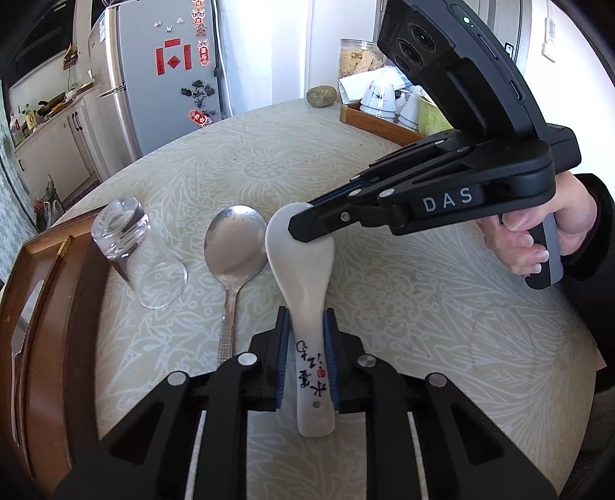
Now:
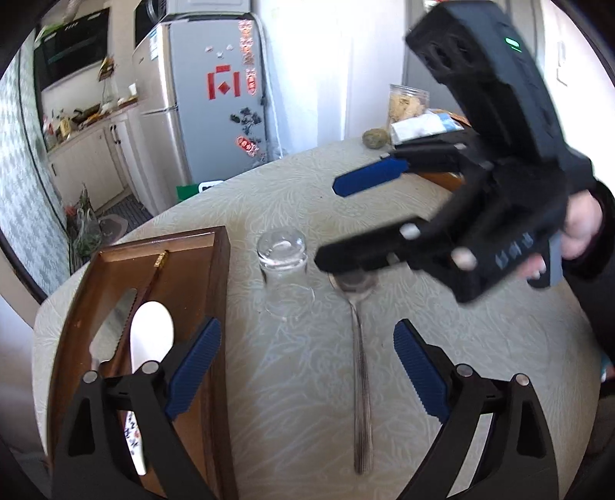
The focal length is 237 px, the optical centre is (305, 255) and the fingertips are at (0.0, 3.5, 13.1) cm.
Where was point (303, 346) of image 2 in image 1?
[163, 344]
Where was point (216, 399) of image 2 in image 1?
[69, 401]
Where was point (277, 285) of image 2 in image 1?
[155, 264]
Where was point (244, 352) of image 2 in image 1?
[110, 347]
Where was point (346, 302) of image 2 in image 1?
[222, 287]
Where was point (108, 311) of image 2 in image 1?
[24, 304]
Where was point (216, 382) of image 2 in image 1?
[69, 382]
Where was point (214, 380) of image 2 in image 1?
[67, 379]
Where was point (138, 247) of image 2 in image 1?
[48, 236]
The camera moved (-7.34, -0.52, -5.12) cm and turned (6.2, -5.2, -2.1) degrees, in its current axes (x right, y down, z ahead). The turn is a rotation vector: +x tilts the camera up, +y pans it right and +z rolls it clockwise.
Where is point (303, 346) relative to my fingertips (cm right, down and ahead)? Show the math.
Same point in image 1: (163, 344)
Lens distortion: too large to triangulate
Estimated depth ≈ 16.5 cm
Right of the camera ≈ -0.2 cm
Down from the camera ≈ 6.7 cm
Offset = (right, down, depth) − fingertips = (-0.2, 6.7, 16.5) − (0.0, 3.5, 13.1) = (-0.2, 3.2, 3.4) cm
Would the fingertips close on that exact spot? no
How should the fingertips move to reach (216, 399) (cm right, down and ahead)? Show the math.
Same point in image 1: (69, 401)
Lens distortion: too large to triangulate
Estimated depth ≈ 11.7 cm
Right of the camera ≈ -5.5 cm
Down from the camera ≈ 8.8 cm
Offset = (right, down, depth) − fingertips = (-5.5, 8.8, 11.7) − (0.0, 3.5, 13.1) = (-5.5, 5.3, -1.4) cm
Would the fingertips close on that exact spot? no
